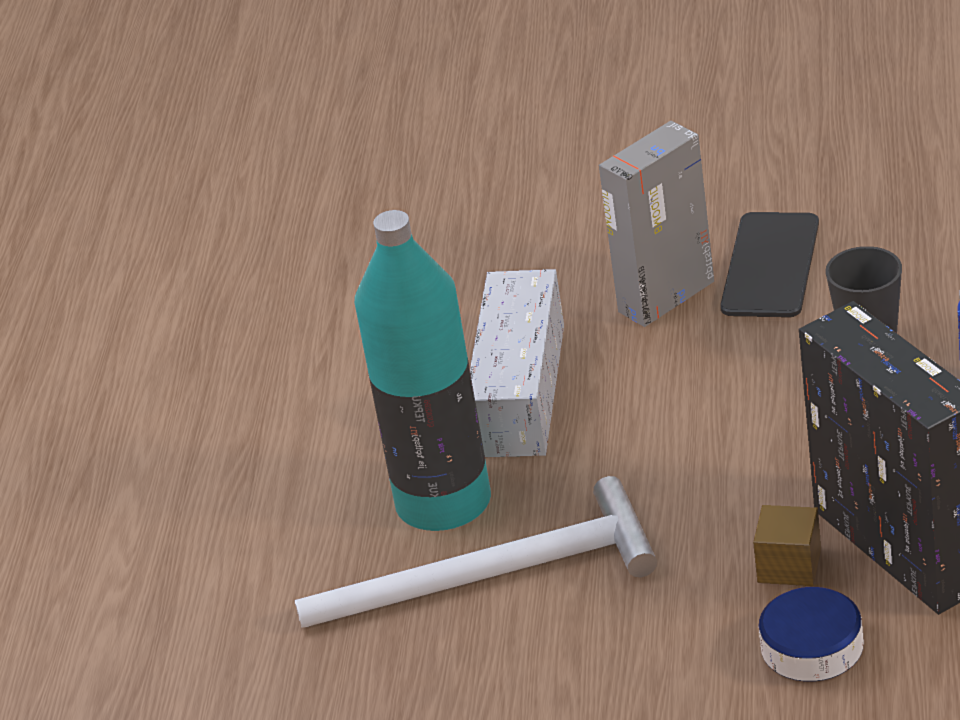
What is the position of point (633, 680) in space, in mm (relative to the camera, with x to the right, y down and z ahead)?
(128, 267, 2548)

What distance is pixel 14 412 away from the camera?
2.95m

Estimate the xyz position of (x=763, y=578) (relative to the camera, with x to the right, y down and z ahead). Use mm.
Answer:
(243, 187, 2615)

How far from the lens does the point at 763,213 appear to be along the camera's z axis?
119.19 inches

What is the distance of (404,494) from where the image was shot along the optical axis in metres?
2.72

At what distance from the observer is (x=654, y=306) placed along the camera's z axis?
291.8 centimetres

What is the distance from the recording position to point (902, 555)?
257.0 centimetres

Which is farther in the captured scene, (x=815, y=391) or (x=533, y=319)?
(x=533, y=319)

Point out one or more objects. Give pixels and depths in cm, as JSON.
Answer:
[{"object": "phone", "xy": [770, 264], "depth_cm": 296.0}, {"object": "block", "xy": [787, 545], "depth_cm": 258.5}]

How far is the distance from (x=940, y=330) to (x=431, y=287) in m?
0.54

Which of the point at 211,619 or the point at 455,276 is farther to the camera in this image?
the point at 455,276

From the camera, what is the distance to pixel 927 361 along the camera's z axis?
98.45 inches

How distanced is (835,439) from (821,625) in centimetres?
16.7

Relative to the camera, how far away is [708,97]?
321.7cm

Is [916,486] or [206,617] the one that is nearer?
[916,486]

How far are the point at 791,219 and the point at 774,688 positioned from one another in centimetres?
64.5

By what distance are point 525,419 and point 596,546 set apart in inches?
6.19

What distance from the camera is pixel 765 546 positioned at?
259.1cm
